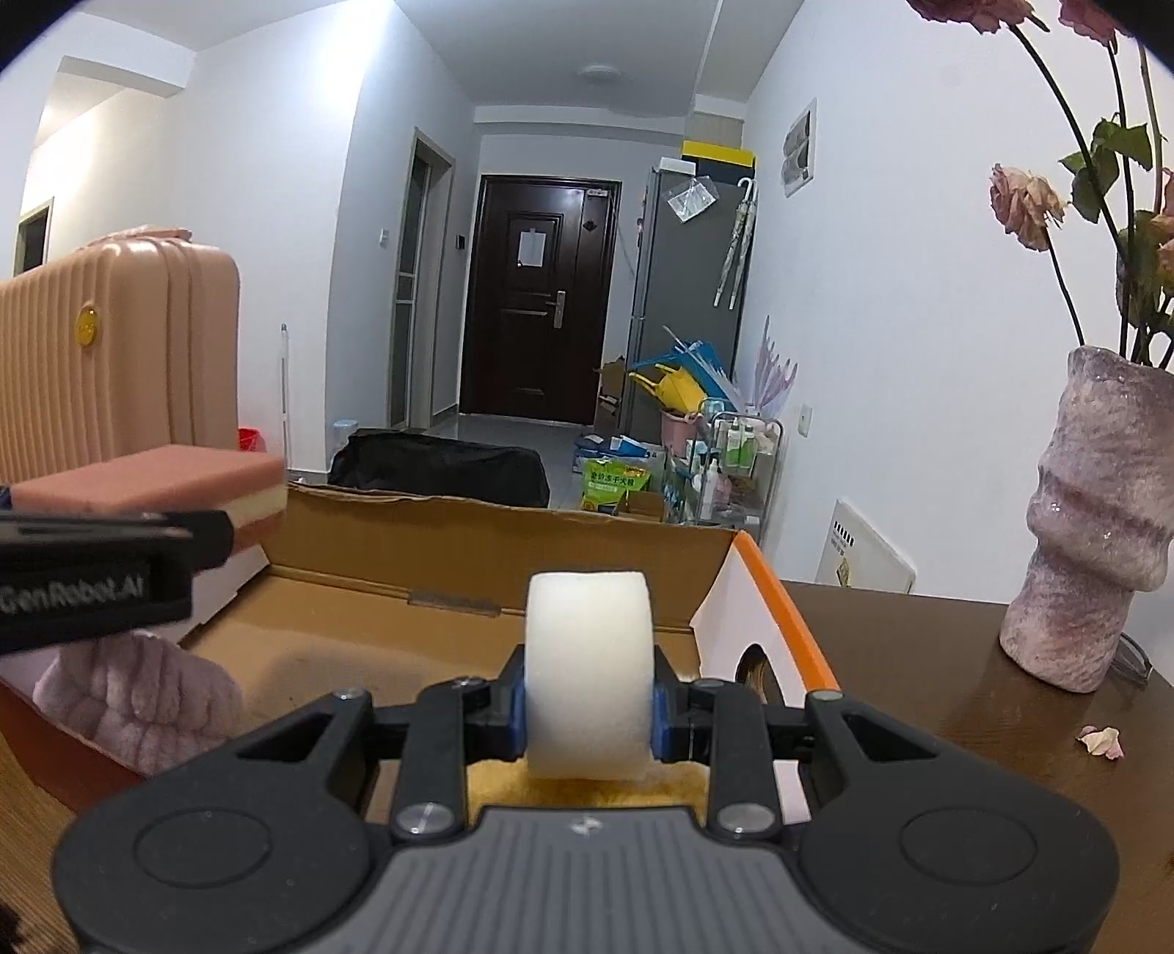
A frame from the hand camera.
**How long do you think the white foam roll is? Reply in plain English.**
Roughly 47 millimetres at its longest.

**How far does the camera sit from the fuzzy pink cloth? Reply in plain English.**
Looks like 131 millimetres.

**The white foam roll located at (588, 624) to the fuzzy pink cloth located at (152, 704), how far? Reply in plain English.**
~149 millimetres

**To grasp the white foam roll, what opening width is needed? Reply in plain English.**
Around 27 millimetres across.

